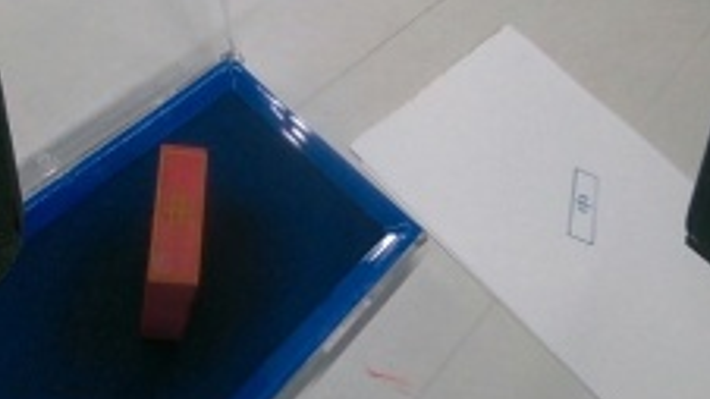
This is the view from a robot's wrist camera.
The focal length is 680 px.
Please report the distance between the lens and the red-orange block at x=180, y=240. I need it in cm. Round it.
14 cm
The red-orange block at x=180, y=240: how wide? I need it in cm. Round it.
1 cm
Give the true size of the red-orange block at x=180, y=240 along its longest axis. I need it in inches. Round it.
2 in
